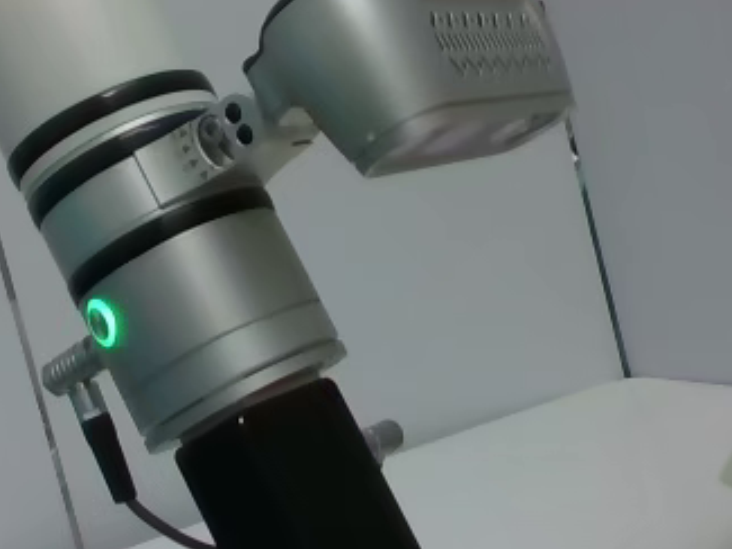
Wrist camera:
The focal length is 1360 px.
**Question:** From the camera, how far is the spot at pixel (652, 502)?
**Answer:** Roughly 70.1 cm.

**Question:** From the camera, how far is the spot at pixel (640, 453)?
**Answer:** Roughly 79.7 cm.

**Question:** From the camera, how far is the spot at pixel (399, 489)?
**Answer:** Roughly 84.6 cm.

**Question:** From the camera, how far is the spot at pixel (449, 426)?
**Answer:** Roughly 95.7 cm.

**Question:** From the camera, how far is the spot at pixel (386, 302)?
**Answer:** Roughly 94.0 cm.

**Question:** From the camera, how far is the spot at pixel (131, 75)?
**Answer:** Roughly 36.2 cm.

